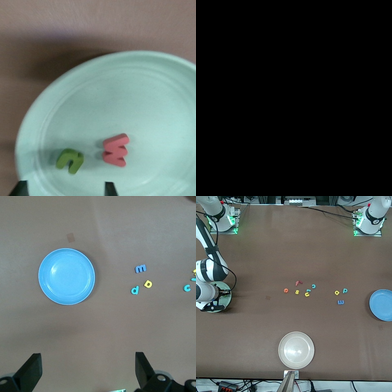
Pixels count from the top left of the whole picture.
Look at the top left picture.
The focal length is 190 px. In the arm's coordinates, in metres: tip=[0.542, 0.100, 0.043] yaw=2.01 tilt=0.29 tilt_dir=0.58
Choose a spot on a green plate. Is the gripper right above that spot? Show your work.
Green plate: at (178, 89)
Where the gripper would land: (67, 166)
Gap right in the image ~ 0.101 m
Gap up in the image ~ 0.076 m
Image right, in the arm's axes = (cos(yaw), sin(yaw)) = (cos(2.01), sin(2.01)) = (-0.425, 0.905)
Image up, in the arm's axes = (-sin(yaw), cos(yaw)) = (-0.905, -0.425)
Move = gap right * image right + gap up * image up = 0.101 * (-0.425, 0.905) + 0.076 * (-0.905, -0.425) = (-0.112, 0.059) m
Goal = tip + move = (0.542, 0.100) + (-0.112, 0.059) = (0.430, 0.159) m
Distance to move = sqrt((-0.112)**2 + 0.059**2) = 0.127 m
Lined up (within 0.02 m)? 0.127 >= 0.02, so no
